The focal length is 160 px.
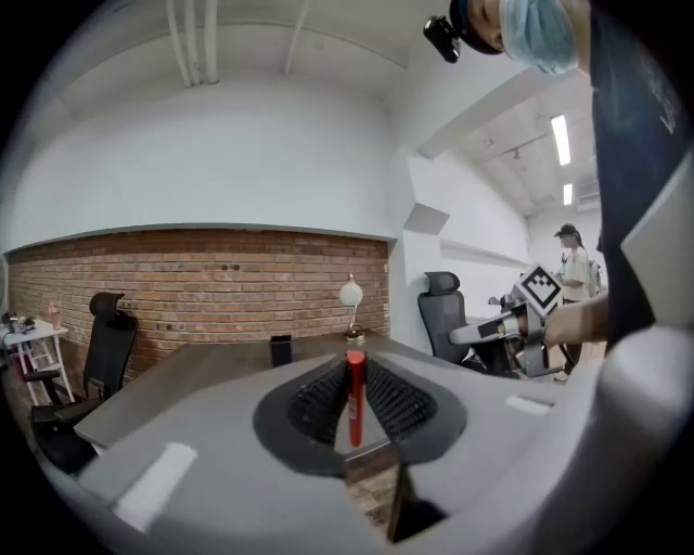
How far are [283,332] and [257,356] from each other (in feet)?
0.855

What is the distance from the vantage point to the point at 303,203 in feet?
2.976

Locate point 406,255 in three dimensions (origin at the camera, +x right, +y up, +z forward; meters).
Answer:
(0.399, 0.139, 1.118)

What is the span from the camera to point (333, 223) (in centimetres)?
97.3

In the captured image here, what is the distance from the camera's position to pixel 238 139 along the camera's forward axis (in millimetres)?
752

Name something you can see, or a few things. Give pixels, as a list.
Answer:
- slim red marker [355, 391]

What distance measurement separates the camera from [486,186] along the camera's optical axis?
85.44 inches

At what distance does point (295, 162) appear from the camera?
904 millimetres

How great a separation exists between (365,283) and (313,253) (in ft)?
1.413

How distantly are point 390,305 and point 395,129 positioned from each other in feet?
5.450

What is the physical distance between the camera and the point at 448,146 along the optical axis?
3.250 ft

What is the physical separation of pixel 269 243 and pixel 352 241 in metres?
0.569

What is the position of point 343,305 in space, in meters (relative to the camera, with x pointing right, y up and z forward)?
(-0.045, -0.207, 1.098)

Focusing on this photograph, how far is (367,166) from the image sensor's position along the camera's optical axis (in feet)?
3.708

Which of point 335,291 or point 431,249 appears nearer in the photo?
point 335,291

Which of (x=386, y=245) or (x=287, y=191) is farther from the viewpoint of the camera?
(x=386, y=245)

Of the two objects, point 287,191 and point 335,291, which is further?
point 335,291

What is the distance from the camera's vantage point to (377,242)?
1.257 meters
